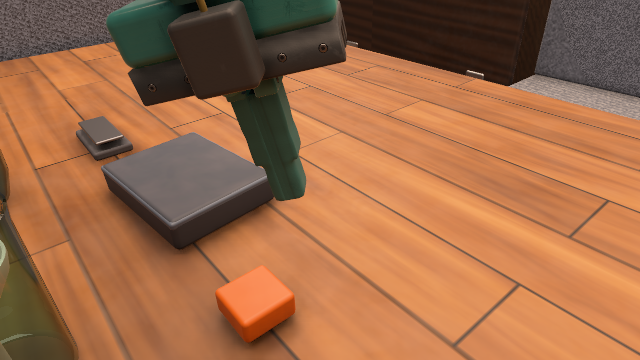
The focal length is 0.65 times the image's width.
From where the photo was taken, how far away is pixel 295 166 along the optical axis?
10.22 inches

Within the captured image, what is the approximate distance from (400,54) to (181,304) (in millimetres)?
1710

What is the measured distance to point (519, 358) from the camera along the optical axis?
0.942ft

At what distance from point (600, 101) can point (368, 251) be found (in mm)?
1317

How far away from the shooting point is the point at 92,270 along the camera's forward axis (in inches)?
14.71

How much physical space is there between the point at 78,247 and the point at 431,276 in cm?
32.9

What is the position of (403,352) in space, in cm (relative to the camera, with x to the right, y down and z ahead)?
(5.8, 12.1, 29.4)

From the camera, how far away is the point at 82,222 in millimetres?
435

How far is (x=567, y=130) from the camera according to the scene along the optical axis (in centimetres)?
58.3

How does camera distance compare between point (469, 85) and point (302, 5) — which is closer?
point (302, 5)

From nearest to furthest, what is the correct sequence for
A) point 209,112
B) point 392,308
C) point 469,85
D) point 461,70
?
1. point 392,308
2. point 209,112
3. point 469,85
4. point 461,70

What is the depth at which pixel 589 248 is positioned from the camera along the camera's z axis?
1.241ft

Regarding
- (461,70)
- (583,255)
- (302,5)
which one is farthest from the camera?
(461,70)

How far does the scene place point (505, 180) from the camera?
479 millimetres

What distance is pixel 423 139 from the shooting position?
573mm

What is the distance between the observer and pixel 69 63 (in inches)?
37.47

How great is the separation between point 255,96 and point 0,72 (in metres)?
0.959

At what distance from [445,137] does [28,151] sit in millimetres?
575

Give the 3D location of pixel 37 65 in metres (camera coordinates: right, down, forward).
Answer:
(-0.636, -0.258, 0.946)

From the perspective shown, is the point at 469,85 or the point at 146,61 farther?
the point at 469,85

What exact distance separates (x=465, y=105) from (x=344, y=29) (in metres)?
0.491

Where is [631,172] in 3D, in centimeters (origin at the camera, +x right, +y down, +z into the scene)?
(36.0, -0.9, 48.5)

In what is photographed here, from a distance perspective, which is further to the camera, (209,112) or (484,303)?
(209,112)
